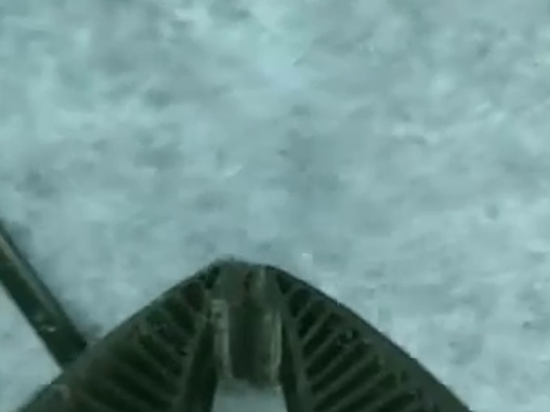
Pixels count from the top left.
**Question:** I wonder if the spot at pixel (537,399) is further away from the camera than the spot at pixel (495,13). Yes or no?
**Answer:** yes

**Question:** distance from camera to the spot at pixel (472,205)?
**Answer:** 13.2 cm

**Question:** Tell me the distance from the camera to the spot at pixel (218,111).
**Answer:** 13.1 cm

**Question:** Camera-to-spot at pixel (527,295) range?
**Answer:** 13.7 cm

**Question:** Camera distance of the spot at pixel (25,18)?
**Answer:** 12.9 cm

